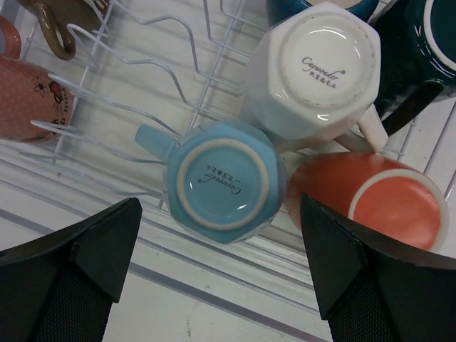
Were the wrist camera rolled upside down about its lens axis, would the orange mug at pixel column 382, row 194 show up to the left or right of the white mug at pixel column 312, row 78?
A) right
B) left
B
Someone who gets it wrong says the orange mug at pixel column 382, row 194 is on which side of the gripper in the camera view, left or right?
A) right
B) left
B
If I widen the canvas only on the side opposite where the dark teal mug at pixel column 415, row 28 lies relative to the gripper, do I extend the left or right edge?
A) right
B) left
B
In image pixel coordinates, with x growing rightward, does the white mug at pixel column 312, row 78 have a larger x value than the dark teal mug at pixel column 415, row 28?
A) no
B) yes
A
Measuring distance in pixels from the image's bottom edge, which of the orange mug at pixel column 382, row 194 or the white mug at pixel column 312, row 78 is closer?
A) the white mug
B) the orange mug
B
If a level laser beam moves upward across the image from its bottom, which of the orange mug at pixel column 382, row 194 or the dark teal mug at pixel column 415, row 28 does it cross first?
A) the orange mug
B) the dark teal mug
A
